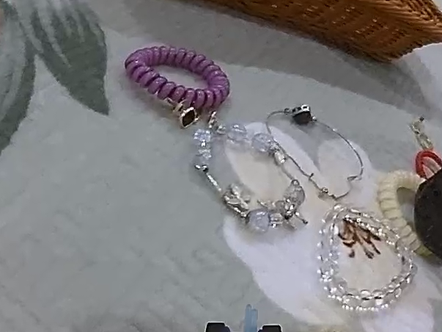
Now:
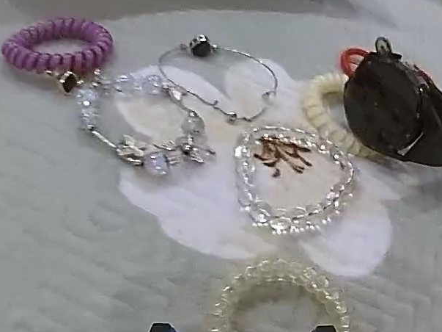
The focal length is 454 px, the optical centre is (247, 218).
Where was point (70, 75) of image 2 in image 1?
[191, 111]
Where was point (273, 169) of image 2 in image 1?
[350, 249]
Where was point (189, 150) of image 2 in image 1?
[289, 216]
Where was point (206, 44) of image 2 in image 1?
[307, 114]
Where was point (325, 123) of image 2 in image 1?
[396, 217]
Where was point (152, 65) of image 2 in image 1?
[260, 122]
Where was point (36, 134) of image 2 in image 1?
[150, 158]
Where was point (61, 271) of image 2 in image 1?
[161, 297]
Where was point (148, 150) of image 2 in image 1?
[252, 205]
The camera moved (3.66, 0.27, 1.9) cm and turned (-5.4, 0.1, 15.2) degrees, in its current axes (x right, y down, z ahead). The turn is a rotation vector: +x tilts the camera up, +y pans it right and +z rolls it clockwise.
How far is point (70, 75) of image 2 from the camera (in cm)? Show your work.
In image 1: (191, 111)
Lens distortion: too large to triangulate
Estimated depth: about 18.5 cm
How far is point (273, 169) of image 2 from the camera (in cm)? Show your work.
In image 1: (350, 249)
Lens distortion: small
With the camera's turn undone = (350, 249) rotated by (5.4, -0.1, -15.2) degrees = (348, 179)
Shift in x = 348 - 273 = 75 px
Pixels from centre = 348 - 247 = 101 px
Depth = (focal length * move right - pixels from centre * move ahead) / shift = (454 * 3.66 - 101 * 1.9) / 75 = (1661.64 - 191.9) / 75 = 1469.74 / 75 = 19.6 cm
